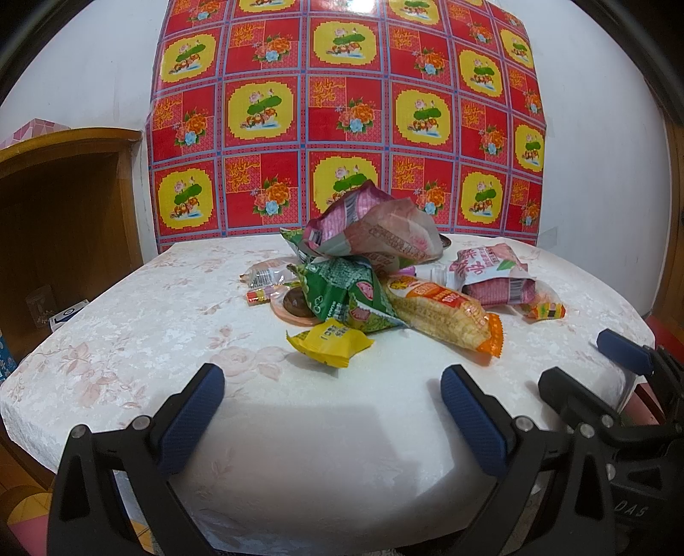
Q: camera to the spot at pixel x=413, y=180 distance pls
[A] 0.208 m [B] 0.433 m [C] 0.300 m [D] 0.626 m
A: B
Q: Looking from the camera, how much further away is the spot at pixel x=234, y=303 than the spot at pixel x=379, y=505?
[A] 0.130 m [B] 0.086 m
A: A
Q: Compute the norm of the vector from the spot at pixel x=379, y=505 to the spot at pixel x=413, y=180.
[A] 2.224 m [B] 0.479 m [C] 1.033 m
A: B
Q: Given the spot at pixel x=234, y=187 and the spot at pixel x=395, y=430, return the one closer to the camera.
[A] the spot at pixel x=234, y=187 [B] the spot at pixel x=395, y=430
A: B
Q: How much distance separates the camera from the spot at pixel x=428, y=255?
[A] 0.154 m [B] 0.071 m
A: A
Q: How far is the spot at pixel x=513, y=192 from me, looking through this camera?
[A] 0.452 m [B] 0.792 m [C] 0.147 m [D] 0.258 m
A: A
